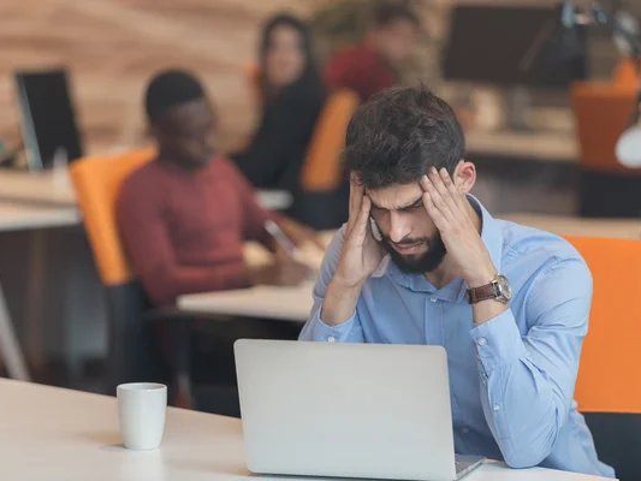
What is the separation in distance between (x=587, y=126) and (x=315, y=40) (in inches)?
129

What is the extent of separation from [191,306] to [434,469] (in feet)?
8.78

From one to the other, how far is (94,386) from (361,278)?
4848 mm

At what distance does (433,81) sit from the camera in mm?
12621

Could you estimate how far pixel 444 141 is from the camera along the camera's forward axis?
3.44m

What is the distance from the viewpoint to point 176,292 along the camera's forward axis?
20.4 feet

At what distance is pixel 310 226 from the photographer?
9.15 m

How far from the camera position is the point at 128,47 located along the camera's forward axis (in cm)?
1236

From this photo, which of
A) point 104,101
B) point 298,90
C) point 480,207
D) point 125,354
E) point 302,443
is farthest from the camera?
point 104,101

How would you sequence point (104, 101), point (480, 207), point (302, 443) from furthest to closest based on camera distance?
point (104, 101)
point (480, 207)
point (302, 443)

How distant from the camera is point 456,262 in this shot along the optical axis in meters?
3.40

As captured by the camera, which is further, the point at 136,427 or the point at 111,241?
the point at 111,241

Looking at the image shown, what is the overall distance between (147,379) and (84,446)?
283 cm

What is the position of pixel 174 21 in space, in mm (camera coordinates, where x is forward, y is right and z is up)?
(12641, -782, 1179)

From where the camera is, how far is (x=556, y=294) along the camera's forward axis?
3.49 m

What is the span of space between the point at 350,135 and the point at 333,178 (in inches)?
235

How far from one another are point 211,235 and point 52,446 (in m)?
3.34

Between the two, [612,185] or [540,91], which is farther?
[540,91]

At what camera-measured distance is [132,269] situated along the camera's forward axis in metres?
6.33

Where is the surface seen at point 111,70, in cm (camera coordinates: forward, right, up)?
(1225, -109, 89)

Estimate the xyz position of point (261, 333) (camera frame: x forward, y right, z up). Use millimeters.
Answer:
(6026, -151, -239)

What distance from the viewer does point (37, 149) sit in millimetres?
8954

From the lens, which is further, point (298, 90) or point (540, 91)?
point (540, 91)
